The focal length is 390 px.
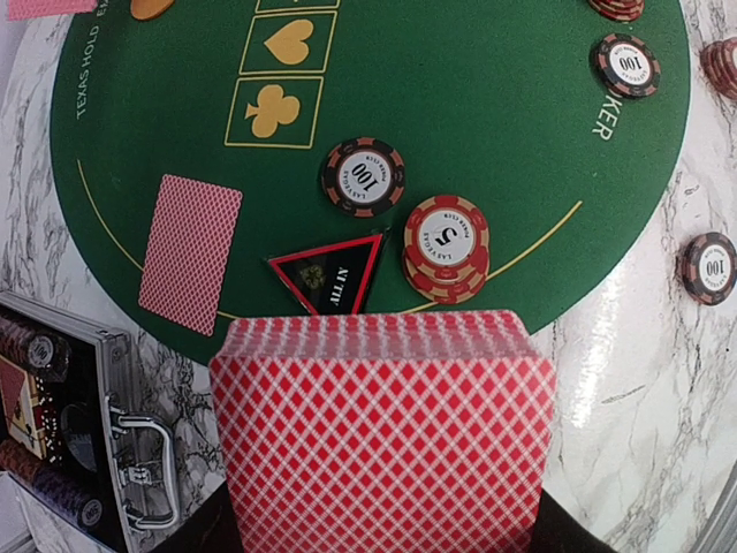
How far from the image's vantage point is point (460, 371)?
0.201ft

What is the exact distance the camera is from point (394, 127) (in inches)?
7.50

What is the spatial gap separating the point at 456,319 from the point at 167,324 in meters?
0.212

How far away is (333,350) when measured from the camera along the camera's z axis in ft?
0.216

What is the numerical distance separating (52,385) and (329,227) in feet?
0.887

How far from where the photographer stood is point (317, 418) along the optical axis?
0.210 ft

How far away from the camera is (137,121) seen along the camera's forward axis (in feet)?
0.711

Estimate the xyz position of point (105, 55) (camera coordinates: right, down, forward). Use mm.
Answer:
(-213, -180, 219)

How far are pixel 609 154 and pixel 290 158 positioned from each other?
173mm

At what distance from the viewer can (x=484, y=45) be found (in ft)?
0.583

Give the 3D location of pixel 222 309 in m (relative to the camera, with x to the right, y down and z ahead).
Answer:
(-0.090, 0.015, 0.216)

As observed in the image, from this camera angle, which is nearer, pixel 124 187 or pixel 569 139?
pixel 569 139

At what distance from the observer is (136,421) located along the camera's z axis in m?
0.215

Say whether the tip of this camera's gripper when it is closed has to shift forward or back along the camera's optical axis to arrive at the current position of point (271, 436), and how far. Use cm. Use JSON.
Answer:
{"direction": "back", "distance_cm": 2.8}

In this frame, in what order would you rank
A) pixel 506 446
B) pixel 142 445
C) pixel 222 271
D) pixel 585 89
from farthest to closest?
pixel 142 445, pixel 222 271, pixel 585 89, pixel 506 446

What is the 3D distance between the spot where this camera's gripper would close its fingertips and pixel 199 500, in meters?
0.224

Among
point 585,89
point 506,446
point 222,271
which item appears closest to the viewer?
point 506,446

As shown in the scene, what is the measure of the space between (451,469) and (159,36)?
30.6 cm

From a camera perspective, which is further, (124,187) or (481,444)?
(124,187)

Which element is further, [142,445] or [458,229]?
[142,445]

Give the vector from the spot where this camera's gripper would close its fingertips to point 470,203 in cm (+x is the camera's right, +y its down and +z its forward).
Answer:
(4.3, -9.1, 8.2)

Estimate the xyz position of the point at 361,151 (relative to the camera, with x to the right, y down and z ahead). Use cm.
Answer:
(-0.7, -6.6, 18.4)

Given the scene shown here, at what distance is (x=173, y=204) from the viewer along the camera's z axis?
0.216 meters

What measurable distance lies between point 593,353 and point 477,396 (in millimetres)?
161

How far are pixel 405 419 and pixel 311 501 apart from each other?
0.085 ft

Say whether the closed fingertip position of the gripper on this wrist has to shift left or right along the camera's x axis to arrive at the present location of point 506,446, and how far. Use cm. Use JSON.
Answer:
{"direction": "right", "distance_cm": 2.2}

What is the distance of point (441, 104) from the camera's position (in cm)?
18.5
